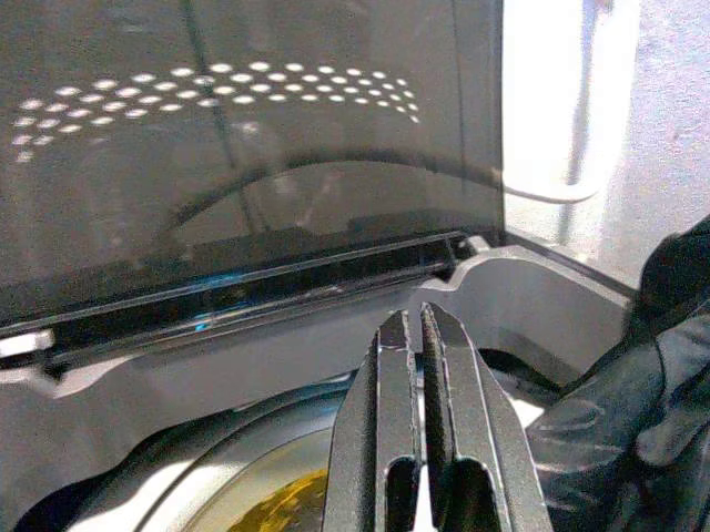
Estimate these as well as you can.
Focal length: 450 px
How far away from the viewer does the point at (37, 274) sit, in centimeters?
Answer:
about 28.1 centimeters
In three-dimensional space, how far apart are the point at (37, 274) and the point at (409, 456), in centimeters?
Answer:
about 29.8 centimeters
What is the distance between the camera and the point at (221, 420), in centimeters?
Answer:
about 38.8 centimeters
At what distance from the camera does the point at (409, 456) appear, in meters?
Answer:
about 0.069 meters
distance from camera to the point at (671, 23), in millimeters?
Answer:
about 577 millimeters
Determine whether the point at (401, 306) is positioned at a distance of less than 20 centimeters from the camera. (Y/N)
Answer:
N
